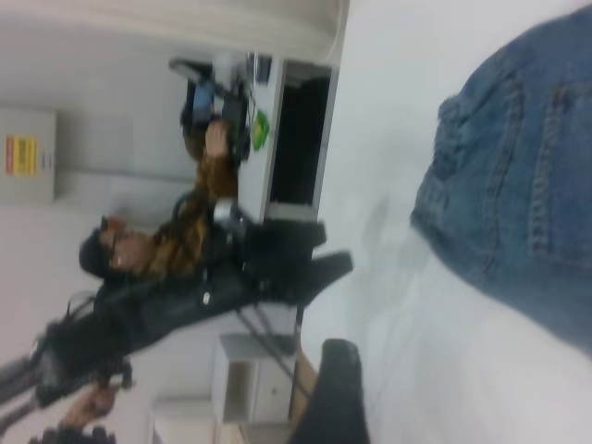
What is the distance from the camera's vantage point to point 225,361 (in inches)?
136.73

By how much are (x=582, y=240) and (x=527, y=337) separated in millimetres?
93

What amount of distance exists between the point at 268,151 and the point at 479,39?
3.831 ft

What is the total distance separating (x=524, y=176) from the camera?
1.306ft

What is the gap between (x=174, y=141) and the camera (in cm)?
324.9

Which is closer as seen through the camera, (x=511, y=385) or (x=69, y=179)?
(x=511, y=385)

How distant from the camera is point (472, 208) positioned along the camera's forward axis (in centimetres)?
44.1

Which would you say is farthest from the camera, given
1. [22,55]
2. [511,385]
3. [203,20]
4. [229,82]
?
[22,55]

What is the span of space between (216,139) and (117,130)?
1266 mm

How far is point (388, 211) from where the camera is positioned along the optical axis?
637 millimetres

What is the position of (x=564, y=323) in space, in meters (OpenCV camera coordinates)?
(0.177, 0.062, 0.368)

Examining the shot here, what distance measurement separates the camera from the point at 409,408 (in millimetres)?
568

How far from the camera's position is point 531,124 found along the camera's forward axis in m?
0.398

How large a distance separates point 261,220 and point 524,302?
133.1 cm

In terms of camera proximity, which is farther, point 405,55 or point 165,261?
point 165,261

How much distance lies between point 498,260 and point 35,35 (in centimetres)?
305.0

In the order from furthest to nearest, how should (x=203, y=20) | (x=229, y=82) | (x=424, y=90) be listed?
(x=229, y=82) → (x=203, y=20) → (x=424, y=90)

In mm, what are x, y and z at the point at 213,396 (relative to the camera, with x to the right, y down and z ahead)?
(-519, 1133, 3780)

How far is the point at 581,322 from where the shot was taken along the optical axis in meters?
0.356

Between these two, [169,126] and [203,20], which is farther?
[169,126]

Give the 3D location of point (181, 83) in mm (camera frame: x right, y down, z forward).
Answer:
(-612, -806, 3169)

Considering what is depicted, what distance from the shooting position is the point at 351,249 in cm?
72.8
